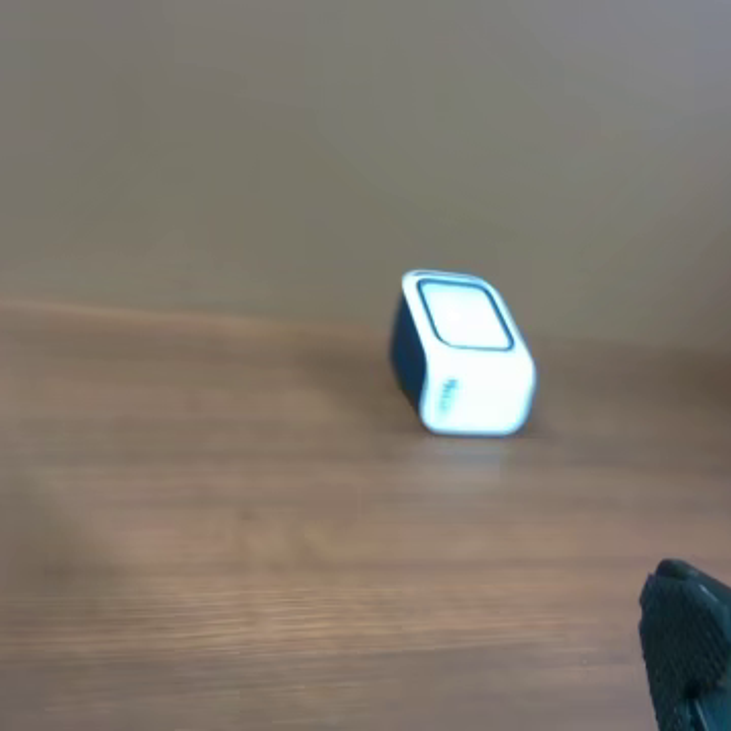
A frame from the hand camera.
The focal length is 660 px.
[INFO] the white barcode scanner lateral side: right
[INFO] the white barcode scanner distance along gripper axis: 14.7 inches
